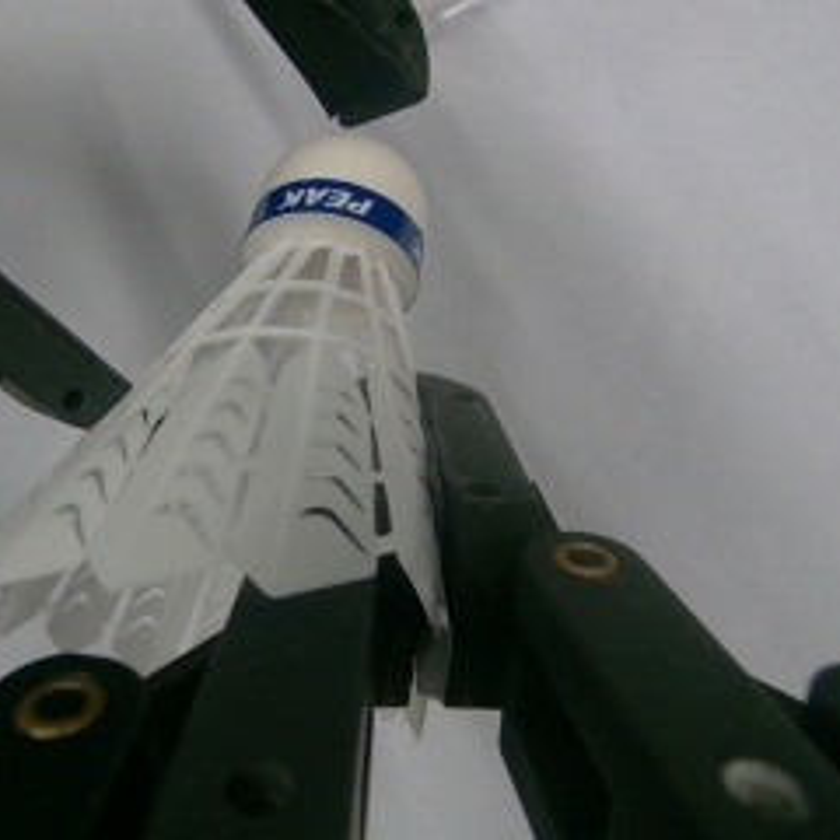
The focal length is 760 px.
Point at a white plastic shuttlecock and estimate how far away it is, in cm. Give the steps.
Location: (246, 474)
Opposite edges: (156, 364), (440, 586)
Apparent size = √((440 − 156)² + (586 − 364)²) = 360 px
Actual size ≈ 3.8 cm
Distance = focal length × actual size / apparent size = 760 × 3.8 / 360 = 8.0 cm
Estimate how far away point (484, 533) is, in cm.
7.5
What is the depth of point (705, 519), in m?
0.152
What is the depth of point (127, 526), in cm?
7.3
